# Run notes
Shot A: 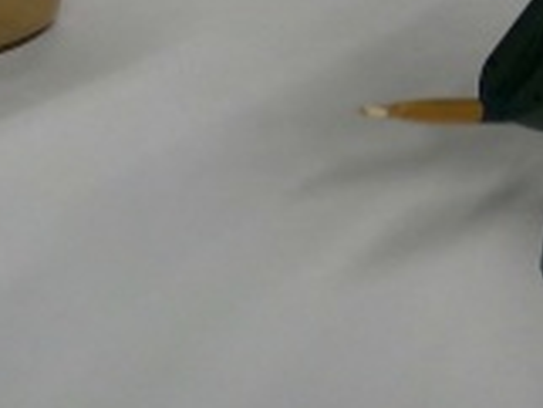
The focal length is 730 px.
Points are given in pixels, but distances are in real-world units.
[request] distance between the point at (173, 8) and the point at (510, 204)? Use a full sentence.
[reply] Taking depth into account, the point at (173, 8) and the point at (510, 204) are 15.5 centimeters apart.
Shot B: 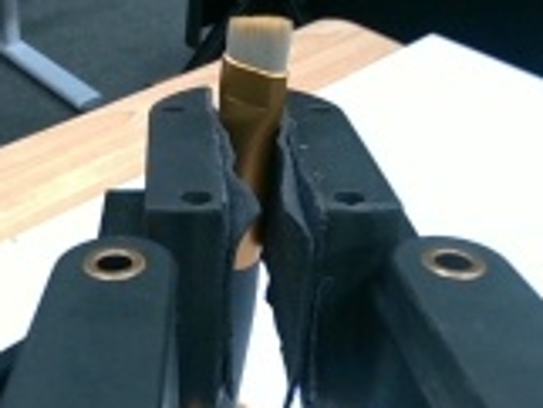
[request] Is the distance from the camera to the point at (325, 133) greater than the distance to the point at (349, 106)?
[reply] no
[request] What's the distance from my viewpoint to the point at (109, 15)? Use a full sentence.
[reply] From where the picture was taken, the point at (109, 15) is about 206.7 centimeters away.
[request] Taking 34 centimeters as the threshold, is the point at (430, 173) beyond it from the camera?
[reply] yes
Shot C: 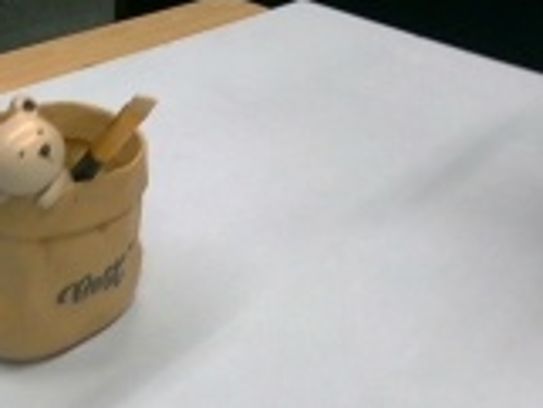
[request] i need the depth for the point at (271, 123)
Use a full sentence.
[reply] The distance between the camera and the point at (271, 123) comes out to 49.2 centimeters.
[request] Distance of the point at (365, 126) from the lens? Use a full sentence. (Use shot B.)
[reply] The range from the camera to the point at (365, 126) is 48.6 centimeters.
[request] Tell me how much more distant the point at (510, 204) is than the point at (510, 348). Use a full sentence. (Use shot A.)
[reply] The point at (510, 204) is farther from the camera than the point at (510, 348) by 4.8 centimeters.
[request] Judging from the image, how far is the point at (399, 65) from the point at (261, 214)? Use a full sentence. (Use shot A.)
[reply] In the real scene, the point at (399, 65) and the point at (261, 214) are separated by 11.8 centimeters, point to point.
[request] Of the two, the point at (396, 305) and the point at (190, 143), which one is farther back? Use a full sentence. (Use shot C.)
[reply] Of the point at (396, 305) and the point at (190, 143), the more distant from the viewpoint is the point at (190, 143).
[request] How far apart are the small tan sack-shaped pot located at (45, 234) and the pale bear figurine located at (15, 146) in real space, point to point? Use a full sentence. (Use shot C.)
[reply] Going straight from the small tan sack-shaped pot located at (45, 234) to the pale bear figurine located at (15, 146) covers 3.8 centimeters.
